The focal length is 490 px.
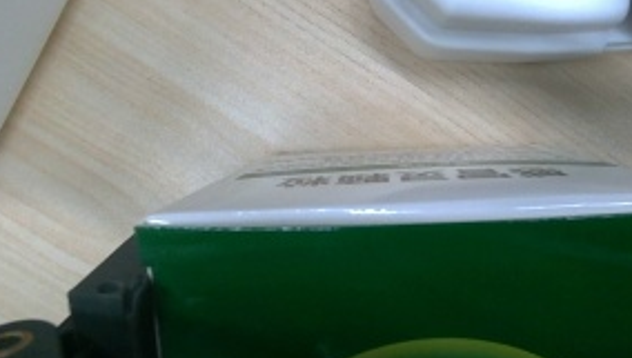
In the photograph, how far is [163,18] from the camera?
0.456 feet

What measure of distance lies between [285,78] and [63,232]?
8.1cm

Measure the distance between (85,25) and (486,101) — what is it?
11.3 centimetres

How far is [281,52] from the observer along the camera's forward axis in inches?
5.36

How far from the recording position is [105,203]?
149 mm

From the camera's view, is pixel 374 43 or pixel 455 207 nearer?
pixel 455 207

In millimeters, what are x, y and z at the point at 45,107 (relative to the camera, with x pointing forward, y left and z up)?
(147, 76, 20)

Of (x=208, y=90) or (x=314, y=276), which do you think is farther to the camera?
(x=208, y=90)

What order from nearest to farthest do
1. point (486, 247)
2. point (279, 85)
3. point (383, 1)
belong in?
point (486, 247)
point (383, 1)
point (279, 85)

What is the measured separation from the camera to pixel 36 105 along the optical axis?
14.7cm

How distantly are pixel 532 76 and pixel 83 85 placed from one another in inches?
4.96

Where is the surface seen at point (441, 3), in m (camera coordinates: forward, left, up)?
(0.105, -0.028, 0.039)

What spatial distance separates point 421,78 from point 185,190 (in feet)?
0.245

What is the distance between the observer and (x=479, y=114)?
13.2cm

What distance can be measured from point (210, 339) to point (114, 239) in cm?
10.3

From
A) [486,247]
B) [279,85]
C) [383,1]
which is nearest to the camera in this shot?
[486,247]

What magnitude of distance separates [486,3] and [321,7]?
1.86 inches

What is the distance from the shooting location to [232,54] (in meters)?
0.138

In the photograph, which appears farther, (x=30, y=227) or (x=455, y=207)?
(x=30, y=227)

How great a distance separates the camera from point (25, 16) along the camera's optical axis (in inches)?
5.01

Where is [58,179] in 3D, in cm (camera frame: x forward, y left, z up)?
(15.0, 7.4, 0.0)

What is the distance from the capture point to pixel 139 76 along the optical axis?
0.467 feet

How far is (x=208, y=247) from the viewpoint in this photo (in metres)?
0.057
